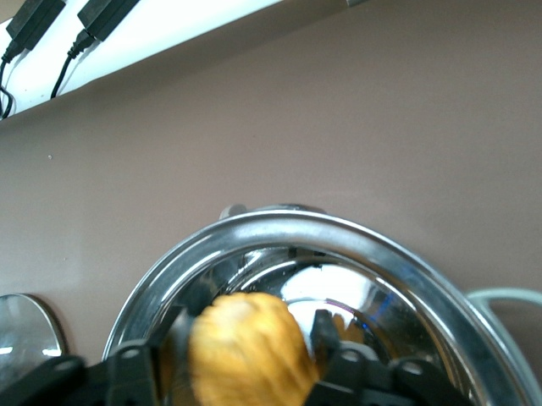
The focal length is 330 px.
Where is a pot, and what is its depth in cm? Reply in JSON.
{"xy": [411, 298], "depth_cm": 16.1}
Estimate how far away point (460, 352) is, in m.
0.144
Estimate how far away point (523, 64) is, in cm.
27.4
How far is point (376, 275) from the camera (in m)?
0.171
